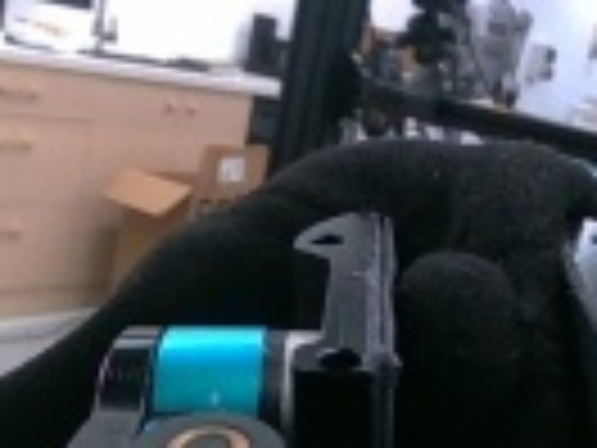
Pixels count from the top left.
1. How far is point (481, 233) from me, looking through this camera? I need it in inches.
5.0 inches.
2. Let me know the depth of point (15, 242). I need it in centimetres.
313.0 centimetres.
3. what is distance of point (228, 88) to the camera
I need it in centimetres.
366.8 centimetres.
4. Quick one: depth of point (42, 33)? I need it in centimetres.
342.7 centimetres.
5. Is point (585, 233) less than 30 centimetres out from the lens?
Yes.
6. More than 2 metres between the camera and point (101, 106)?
Yes.
